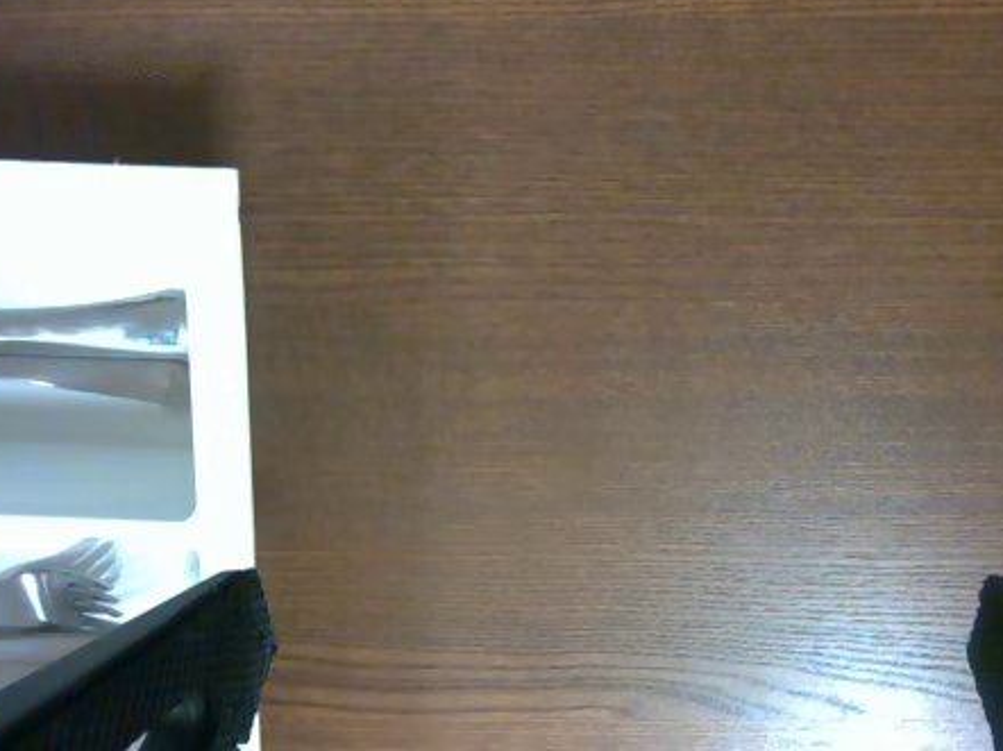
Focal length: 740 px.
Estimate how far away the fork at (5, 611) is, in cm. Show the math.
True span ≈ 2.4 cm
Opposite edges: (4, 576), (7, 635)
Span in pixels = √((7 - 4)² + (635 - 576)²) = 59 px
Depth = focal length × true span / span in pixels = 740 × 2.4 / 59 = 30.1 cm
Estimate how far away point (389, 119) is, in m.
0.274
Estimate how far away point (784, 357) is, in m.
0.285
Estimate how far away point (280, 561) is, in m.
0.292
